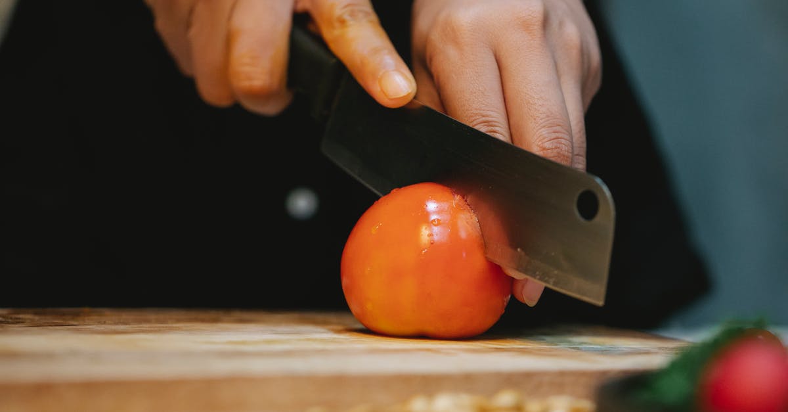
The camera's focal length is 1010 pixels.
Along the camera's viewing axis, the cleaver knife is 477 mm out.
The 3D distance between the red tomato at pixel (421, 267) and the cleaver knife at pixel (469, 163) comes to 58 mm.
The extra depth of the spot at pixel (37, 179) over the red tomato at pixel (421, 267) is 199 mm.
Of the spot at pixel (479, 140) and the spot at pixel (78, 147), the shallower in depth is the spot at pixel (479, 140).
